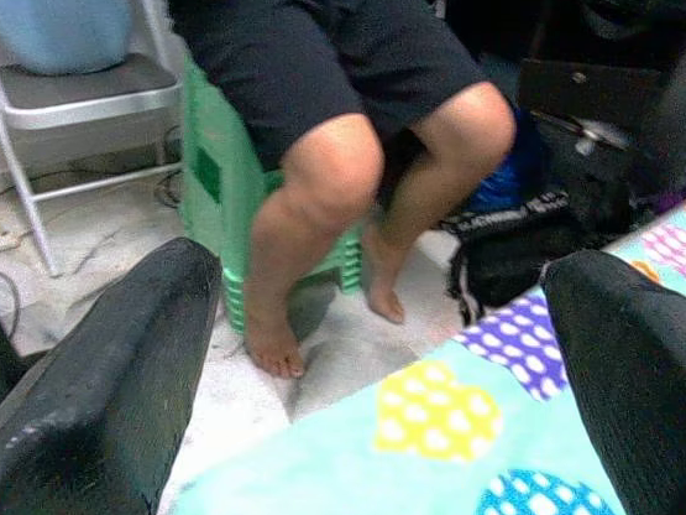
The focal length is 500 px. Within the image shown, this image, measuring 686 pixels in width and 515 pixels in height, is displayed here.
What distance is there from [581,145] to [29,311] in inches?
48.78

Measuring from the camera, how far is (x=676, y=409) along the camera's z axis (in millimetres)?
65

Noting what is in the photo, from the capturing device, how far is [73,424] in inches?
2.16

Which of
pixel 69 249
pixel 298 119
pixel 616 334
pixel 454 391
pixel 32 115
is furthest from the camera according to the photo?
pixel 69 249

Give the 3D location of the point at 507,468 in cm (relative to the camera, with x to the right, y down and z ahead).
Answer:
(12.9, 16.5, 39.9)

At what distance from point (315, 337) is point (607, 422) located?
1052mm

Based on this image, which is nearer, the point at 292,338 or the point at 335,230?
the point at 335,230

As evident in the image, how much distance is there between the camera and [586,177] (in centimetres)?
106.2

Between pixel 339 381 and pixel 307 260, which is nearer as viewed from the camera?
pixel 307 260

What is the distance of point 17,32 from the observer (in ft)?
3.555

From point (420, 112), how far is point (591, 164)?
1.497 feet

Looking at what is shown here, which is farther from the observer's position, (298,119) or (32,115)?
(32,115)

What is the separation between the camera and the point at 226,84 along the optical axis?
725 millimetres

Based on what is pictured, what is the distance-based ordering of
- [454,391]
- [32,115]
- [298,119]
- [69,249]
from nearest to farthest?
[454,391] < [298,119] < [32,115] < [69,249]

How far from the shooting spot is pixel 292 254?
76.5 centimetres

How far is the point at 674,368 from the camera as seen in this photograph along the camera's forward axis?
0.212ft

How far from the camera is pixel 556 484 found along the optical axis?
0.397 meters

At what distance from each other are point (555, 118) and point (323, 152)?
0.662 meters

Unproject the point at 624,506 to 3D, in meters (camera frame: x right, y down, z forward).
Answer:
(0.043, 0.038, 0.078)

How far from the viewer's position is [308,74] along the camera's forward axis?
675 mm

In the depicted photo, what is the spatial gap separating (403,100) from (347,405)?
1.775ft

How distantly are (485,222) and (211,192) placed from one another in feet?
2.083

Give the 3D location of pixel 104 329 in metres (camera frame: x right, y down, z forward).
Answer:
(-0.031, 0.009, 0.066)
